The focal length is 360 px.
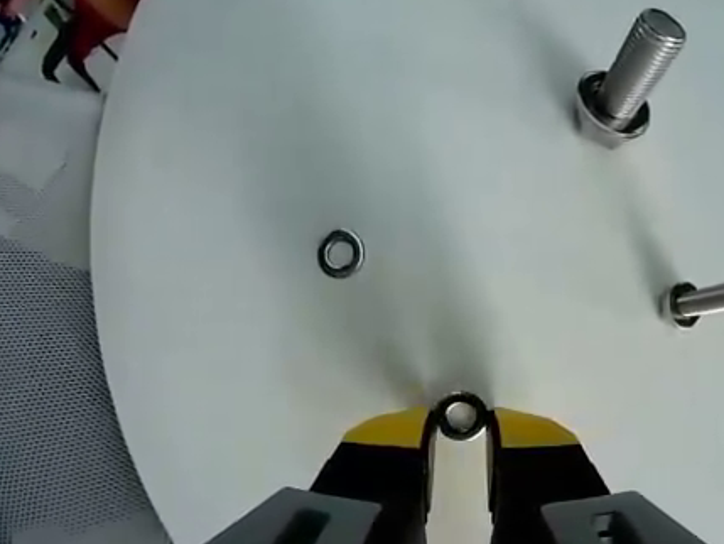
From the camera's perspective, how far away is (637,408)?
0.10 m

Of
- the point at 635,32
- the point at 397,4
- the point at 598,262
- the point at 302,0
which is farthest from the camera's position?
the point at 302,0

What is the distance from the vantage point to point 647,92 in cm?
9.0

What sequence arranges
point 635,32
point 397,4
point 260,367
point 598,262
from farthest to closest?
1. point 397,4
2. point 260,367
3. point 598,262
4. point 635,32

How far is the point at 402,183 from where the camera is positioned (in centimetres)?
14.5

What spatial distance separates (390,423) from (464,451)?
4.6 centimetres

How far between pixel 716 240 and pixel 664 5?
187 millimetres

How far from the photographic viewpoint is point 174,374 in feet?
0.52

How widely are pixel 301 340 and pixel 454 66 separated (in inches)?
5.72

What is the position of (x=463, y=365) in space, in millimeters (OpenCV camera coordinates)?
(36, 35, 126)

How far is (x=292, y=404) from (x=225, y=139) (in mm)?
136

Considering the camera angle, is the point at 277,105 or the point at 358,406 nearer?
the point at 358,406

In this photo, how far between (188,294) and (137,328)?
0.04 metres

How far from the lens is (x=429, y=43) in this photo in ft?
0.52

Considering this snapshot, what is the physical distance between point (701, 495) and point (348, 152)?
23.5cm

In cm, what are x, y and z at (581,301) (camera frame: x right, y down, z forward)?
(8.3, 1.2, 11.9)

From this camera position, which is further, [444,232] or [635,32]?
[444,232]

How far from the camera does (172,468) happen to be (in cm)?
15.0

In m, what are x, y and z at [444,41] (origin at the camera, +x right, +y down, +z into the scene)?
(0.037, -0.121, 0.156)

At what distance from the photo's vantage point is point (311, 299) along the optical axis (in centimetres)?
14.5

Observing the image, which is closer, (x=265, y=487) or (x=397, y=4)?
(x=265, y=487)

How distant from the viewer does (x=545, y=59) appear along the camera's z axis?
14.1cm

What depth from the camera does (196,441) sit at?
5.84 inches
